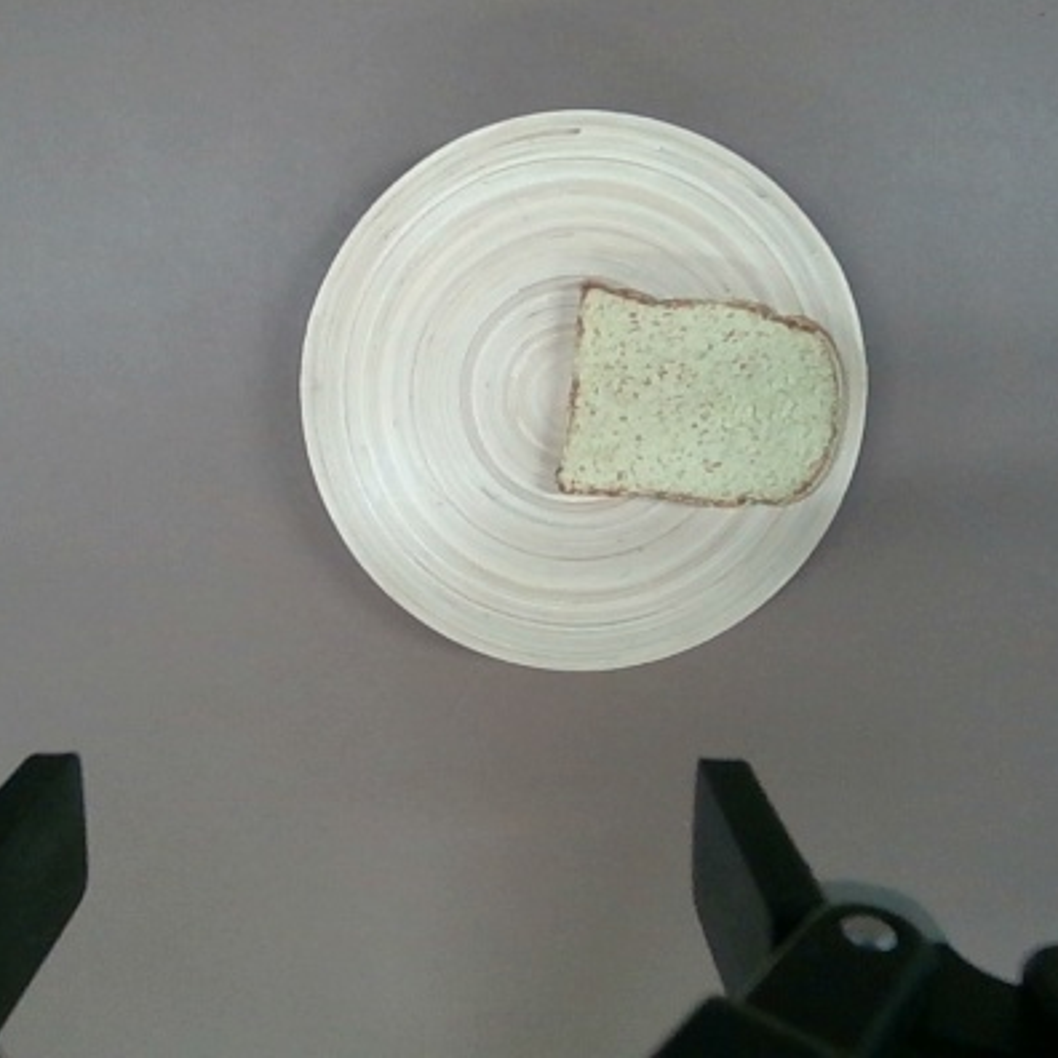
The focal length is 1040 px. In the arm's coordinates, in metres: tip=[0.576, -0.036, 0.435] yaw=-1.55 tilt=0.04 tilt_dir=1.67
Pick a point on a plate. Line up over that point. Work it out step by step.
Plate: at (447, 391)
Going straight down, the gripper lands at: (468, 468)
Error right in the picture: about -0.011 m
Error up in the picture: about 0.044 m
Picture right, in the arm's axes = (cos(yaw), sin(yaw)) = (cos(-1.55), sin(-1.55)) = (0.021, -1.000)
Picture up, in the arm's axes = (-sin(yaw), cos(yaw)) = (1.000, 0.021)
Move = error right * picture right + error up * picture up = -0.011 * (0.021, -1.000) + 0.044 * (1.000, 0.021) = (0.044, 0.012) m
Goal = tip + move = (0.576, -0.036) + (0.044, 0.012) = (0.620, -0.024) m
Distance to move = sqrt(0.044^2 + 0.012^2) = 0.046 m
Lined up before moving (within 0.02 m)? 0.046 >= 0.02, so no
